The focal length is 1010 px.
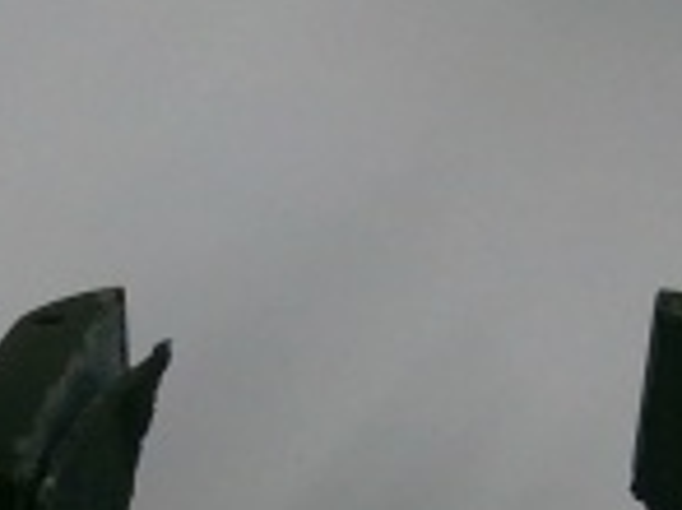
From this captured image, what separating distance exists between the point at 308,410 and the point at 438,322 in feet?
0.116

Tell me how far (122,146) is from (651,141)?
12.9cm

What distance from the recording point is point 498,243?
230mm

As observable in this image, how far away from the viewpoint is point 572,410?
205mm

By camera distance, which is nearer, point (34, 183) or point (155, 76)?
point (34, 183)

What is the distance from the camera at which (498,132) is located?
251 millimetres

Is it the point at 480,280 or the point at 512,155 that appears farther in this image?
the point at 512,155

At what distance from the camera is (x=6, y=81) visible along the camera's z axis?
0.814 ft

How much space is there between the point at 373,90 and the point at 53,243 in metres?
0.089

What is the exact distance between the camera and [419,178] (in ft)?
0.785

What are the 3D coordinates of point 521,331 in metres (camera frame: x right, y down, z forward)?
(0.038, 0.016, 0.215)

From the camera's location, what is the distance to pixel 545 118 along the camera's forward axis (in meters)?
0.255

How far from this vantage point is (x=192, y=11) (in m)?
0.269

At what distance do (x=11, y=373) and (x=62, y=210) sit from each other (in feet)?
0.487

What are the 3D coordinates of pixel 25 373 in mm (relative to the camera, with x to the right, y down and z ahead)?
(-26, 10, 82)

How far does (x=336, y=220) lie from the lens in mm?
230

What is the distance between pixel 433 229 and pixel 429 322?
0.025m

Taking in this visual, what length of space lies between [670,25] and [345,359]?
14.2 centimetres

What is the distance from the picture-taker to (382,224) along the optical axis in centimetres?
23.0

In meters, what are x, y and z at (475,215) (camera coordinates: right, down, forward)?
(0.031, -0.009, 0.234)
